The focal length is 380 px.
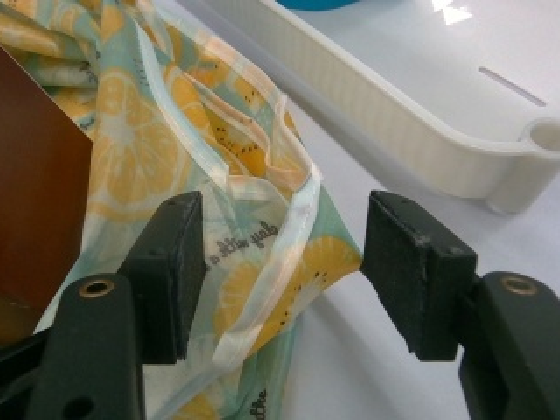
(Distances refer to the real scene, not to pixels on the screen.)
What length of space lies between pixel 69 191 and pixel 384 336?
114 mm

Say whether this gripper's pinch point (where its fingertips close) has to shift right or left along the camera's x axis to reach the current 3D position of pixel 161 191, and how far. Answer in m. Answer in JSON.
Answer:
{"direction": "left", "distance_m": 0.038}

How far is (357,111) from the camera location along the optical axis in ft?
0.579

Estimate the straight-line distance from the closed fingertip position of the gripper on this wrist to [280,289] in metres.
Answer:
0.025

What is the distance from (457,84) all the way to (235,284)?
15.3cm

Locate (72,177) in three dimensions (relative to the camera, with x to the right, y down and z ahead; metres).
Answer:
(-0.058, -0.009, 0.104)

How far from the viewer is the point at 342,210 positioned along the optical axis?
16.8cm

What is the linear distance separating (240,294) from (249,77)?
9.7 centimetres

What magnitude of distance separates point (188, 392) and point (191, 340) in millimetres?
14

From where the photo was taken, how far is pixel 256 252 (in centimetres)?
12.1

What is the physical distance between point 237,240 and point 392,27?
0.562 feet

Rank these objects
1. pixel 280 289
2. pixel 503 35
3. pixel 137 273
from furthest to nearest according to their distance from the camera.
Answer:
pixel 503 35, pixel 280 289, pixel 137 273

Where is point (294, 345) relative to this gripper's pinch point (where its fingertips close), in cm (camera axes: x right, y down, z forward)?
(0.2, 4.2, 2.8)

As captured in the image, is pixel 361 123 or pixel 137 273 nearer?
pixel 137 273

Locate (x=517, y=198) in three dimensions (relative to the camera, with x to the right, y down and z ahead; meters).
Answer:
(0.089, -0.004, 0.146)

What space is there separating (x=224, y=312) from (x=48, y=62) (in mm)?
206

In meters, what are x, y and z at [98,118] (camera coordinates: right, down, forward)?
(-0.053, -0.027, 0.108)

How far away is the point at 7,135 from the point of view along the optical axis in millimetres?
83

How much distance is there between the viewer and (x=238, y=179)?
122 millimetres

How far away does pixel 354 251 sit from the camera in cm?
9.3

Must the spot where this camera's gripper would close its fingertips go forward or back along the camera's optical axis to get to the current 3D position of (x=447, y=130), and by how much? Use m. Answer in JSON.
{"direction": "forward", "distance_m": 0.023}

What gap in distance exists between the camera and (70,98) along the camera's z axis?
23.2 cm

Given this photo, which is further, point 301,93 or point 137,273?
point 301,93

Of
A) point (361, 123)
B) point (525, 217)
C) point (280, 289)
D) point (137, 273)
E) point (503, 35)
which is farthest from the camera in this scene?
point (503, 35)

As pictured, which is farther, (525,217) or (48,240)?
(525,217)

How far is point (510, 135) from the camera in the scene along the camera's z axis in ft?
0.559

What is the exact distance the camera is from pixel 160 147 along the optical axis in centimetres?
11.7
